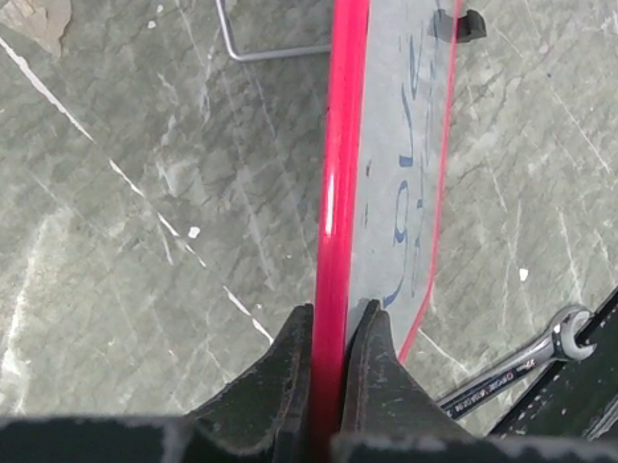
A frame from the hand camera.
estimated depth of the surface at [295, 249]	0.369 m
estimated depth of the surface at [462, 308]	0.407 m
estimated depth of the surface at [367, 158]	0.113 m
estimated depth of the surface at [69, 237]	0.331 m
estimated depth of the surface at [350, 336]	0.116 m
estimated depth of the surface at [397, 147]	0.144 m
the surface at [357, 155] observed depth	0.107 m
